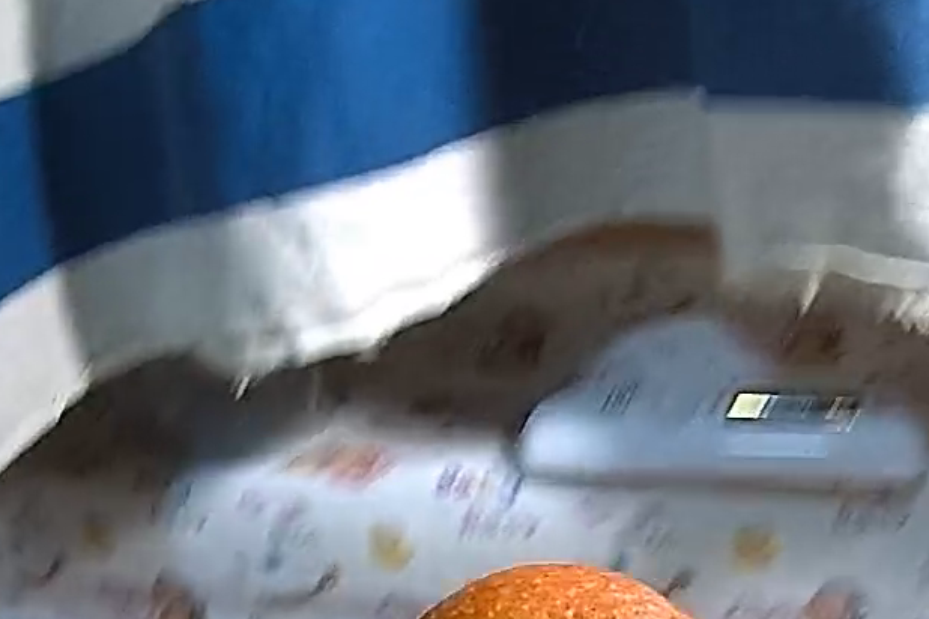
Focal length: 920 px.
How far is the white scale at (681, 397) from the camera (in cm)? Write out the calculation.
Actual size ≈ 12.3 cm
Edges: (552, 396), (901, 408)
Size in the image = √((901 - 552)² + (408 - 396)²) = 349 px
Distance from the camera = focal length × actual size / size in the image = 920 × 12.3 / 349 = 32.4 cm
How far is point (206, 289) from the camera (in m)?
0.259
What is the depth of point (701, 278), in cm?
42.3
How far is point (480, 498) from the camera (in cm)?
32.9
